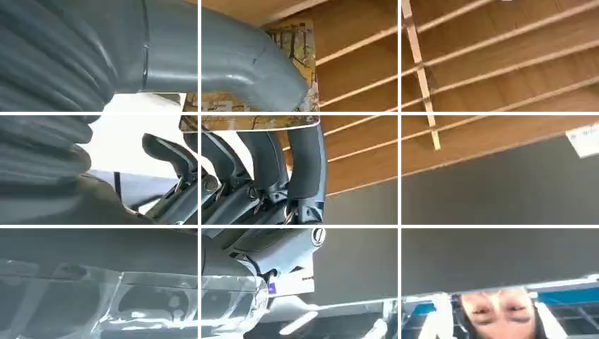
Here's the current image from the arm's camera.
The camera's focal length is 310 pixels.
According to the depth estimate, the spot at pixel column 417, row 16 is 140 millimeters from the camera.
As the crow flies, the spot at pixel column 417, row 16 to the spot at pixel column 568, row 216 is 220 millimeters.
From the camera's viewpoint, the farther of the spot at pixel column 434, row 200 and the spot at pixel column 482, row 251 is the spot at pixel column 434, row 200.
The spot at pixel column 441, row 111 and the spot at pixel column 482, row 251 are 145 millimeters apart.
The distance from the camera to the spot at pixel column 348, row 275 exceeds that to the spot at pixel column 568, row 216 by 75 millimeters.
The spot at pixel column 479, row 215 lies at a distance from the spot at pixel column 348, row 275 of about 138 millimeters.
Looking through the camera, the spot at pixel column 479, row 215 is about 276 millimeters away.
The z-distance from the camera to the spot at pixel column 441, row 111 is 192 millimeters.
